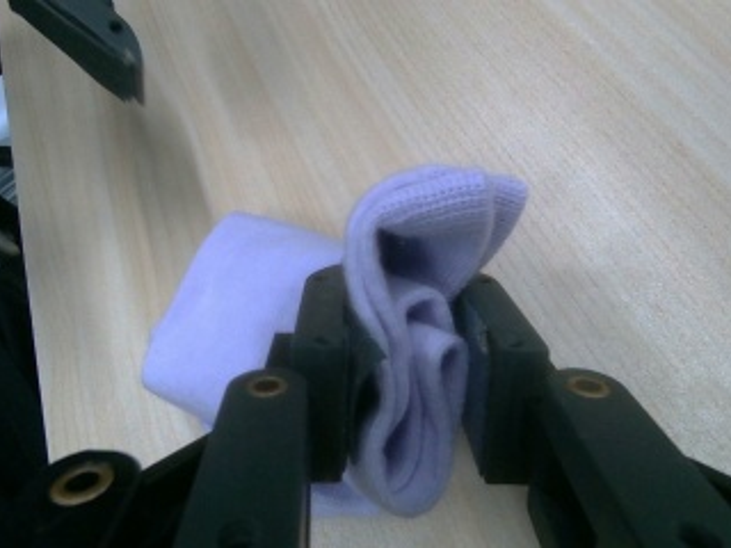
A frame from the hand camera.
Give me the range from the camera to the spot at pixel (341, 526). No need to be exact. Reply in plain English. Its depth is about 11 cm.
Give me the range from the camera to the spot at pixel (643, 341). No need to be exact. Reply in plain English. Its depth is about 11 cm.
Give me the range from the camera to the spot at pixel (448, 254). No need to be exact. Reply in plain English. Its depth is about 9 cm.
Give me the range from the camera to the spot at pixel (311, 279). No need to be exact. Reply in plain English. Its depth is about 9 cm.
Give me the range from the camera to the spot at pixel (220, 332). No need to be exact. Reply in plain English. Its depth is about 9 cm.
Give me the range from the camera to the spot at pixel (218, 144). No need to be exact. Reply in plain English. Its depth is about 16 cm.
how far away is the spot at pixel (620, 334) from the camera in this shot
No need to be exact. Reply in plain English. The spot at pixel (620, 334) sits about 11 cm away.
